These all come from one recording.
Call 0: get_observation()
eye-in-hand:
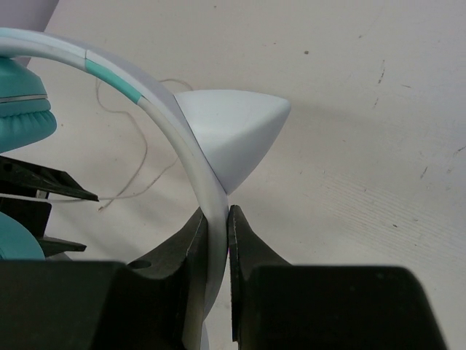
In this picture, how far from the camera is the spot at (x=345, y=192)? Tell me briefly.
Close to 356 millimetres.
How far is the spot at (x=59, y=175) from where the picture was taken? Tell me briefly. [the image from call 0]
Roughly 320 millimetres from the viewpoint.
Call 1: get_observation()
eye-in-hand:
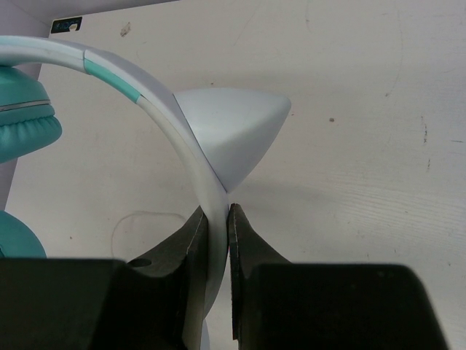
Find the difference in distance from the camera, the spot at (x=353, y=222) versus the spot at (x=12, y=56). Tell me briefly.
by 253 millimetres
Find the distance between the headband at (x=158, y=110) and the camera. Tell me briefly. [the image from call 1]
108 millimetres, roughly.
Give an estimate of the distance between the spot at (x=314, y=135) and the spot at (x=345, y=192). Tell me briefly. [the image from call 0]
roughly 88 millimetres
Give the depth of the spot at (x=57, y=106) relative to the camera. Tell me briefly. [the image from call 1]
Approximately 649 millimetres.
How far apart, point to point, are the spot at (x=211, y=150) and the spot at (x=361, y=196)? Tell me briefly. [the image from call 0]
I'd say 288 millimetres.
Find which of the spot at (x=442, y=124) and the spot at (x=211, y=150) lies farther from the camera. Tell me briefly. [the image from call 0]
It's the spot at (x=442, y=124).
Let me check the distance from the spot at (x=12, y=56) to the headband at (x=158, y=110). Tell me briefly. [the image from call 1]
Best guess: 58 millimetres.
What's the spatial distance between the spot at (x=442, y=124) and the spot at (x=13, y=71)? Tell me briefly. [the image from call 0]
395 millimetres or so.
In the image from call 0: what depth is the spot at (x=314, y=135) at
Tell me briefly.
Estimated at 387 millimetres.
